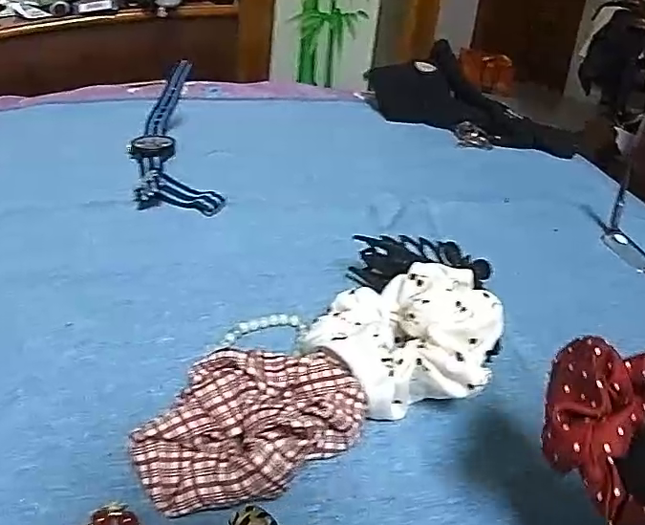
The striped watch @ (x=155, y=145) or the black pouch @ (x=437, y=93), farther from camera?
Answer:
the black pouch
Find the distance between the checked scrunchie @ (x=255, y=432) and the camera. (in centimeters)
Answer:
around 20.4 centimetres
What's the camera depth reading for the white spotted scrunchie @ (x=418, y=341), in centimeters?
Answer:
around 26.0 centimetres
What's the z-distance of the spot at (x=296, y=30) from the camera, in centimeters?
Answer:
around 97.9 centimetres
Now find how far the spot at (x=498, y=8) is from the striped watch @ (x=155, y=145). (in centimeters)
Answer:
around 444.1 centimetres
